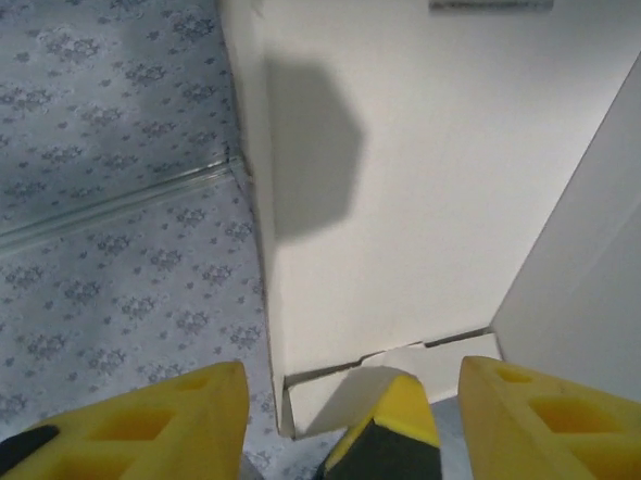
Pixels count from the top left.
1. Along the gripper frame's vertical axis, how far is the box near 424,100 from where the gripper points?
up: 4.9cm
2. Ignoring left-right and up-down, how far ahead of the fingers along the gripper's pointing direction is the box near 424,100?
approximately 6.6cm
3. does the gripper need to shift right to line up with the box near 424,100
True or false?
true
